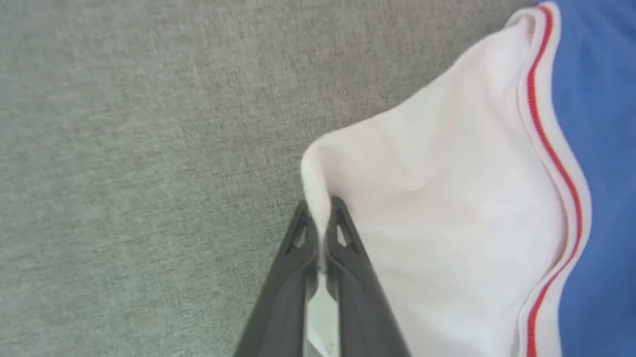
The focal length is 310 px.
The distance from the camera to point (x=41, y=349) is 0.099 m.
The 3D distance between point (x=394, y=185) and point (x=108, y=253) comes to 0.093 m.
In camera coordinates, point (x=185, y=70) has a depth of 0.098 m.
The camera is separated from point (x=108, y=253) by 0.099 m.
